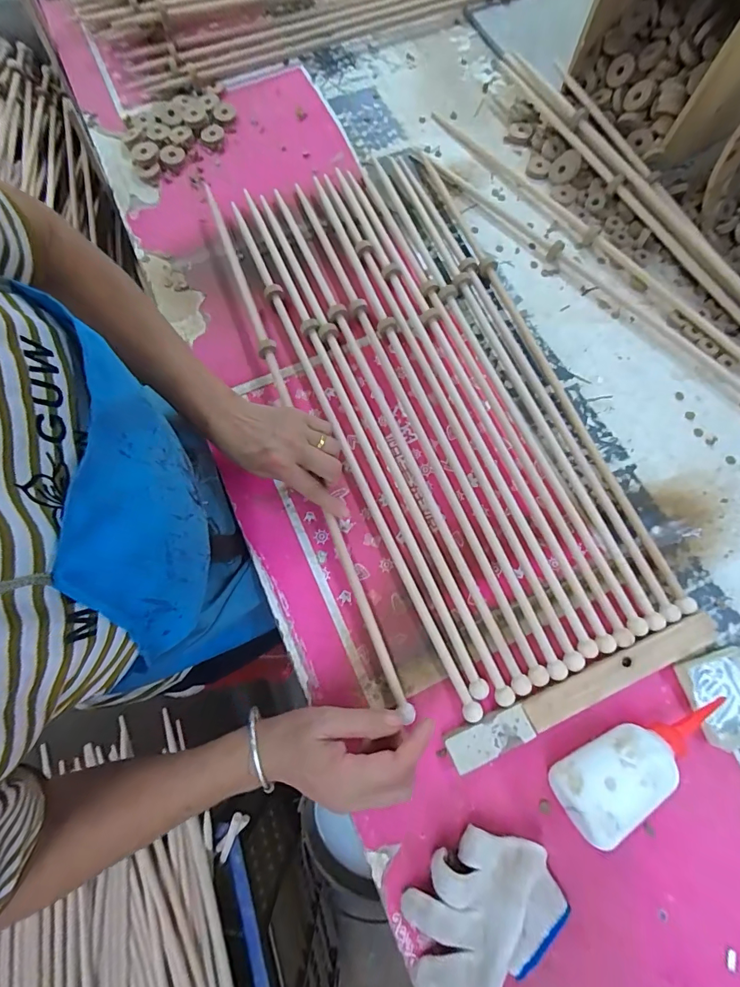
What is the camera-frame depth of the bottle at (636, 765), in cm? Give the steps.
Edges: (562, 807), (726, 699)
True span across the view ≈ 17.7 cm
Span in the image = √((726 − 562)² + (807 − 699)²) = 196 px
Focal length ≈ 400 px
Distance from the camera = focal length × true span ÷ span in the image = 400 × 17.7 ÷ 196 = 36.1 cm
